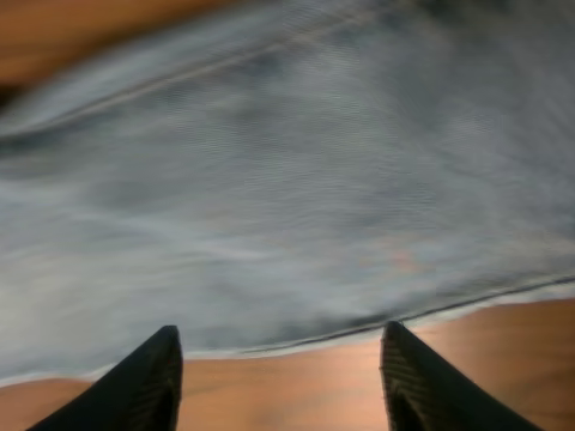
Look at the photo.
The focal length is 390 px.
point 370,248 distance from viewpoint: 15.2 cm
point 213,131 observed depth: 12.9 cm
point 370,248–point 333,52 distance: 7.5 cm
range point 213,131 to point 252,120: 1.4 cm
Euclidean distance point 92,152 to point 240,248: 6.6 cm
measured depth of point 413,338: 8.3 cm
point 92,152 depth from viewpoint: 13.9 cm
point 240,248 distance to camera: 15.9 cm
